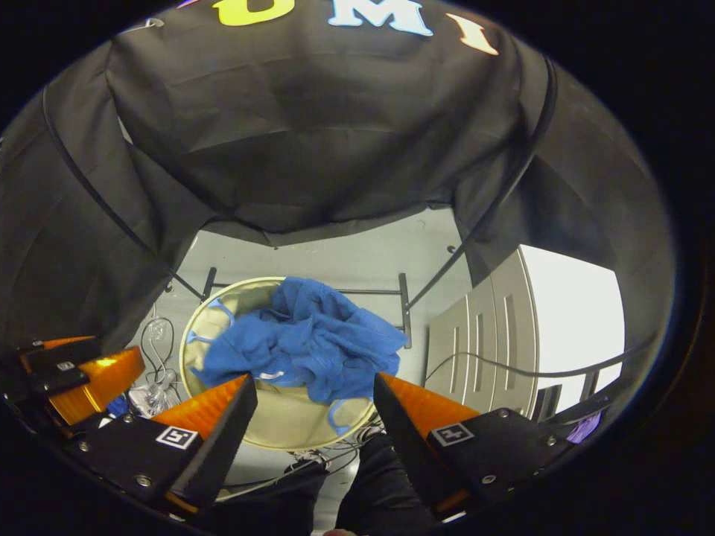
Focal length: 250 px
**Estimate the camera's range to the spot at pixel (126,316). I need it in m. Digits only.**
0.726

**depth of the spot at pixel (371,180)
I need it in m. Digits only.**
0.943

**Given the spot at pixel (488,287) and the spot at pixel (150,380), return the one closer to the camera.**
spot at pixel (488,287)

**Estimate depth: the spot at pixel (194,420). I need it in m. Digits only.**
0.070

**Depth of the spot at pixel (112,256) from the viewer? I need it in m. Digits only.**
0.614

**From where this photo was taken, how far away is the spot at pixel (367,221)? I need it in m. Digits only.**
1.128

